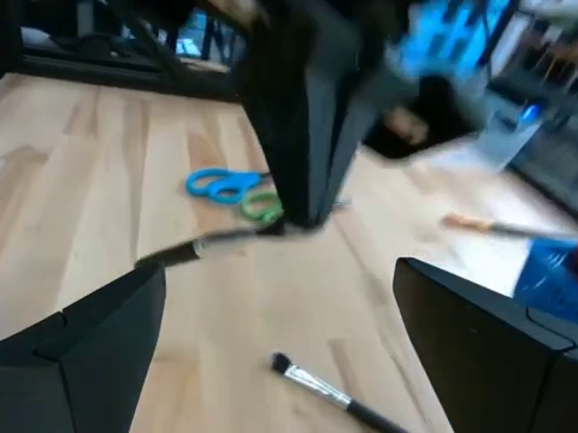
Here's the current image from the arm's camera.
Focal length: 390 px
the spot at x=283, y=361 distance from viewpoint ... 10 inches.
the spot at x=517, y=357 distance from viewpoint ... 3 inches.
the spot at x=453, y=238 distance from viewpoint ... 17 inches.
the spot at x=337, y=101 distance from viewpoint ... 6 inches.
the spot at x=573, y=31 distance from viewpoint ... 124 inches.
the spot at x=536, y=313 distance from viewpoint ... 3 inches.
